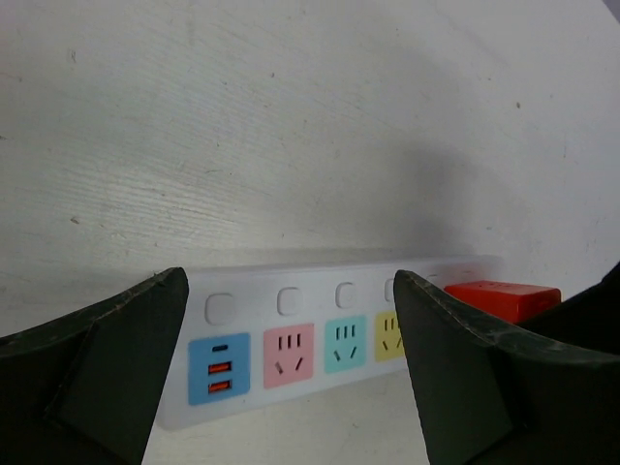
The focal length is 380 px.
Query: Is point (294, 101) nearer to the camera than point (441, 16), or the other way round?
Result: Point (294, 101) is closer.
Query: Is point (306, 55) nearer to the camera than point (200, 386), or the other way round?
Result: Point (200, 386) is closer.
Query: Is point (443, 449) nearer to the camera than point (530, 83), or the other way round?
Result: Point (443, 449) is closer.
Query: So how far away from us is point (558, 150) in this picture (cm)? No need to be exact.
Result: About 45 centimetres.
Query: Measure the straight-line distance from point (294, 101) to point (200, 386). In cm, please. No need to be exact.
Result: roughly 18 centimetres
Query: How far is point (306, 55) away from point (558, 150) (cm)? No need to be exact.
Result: About 36 centimetres apart.
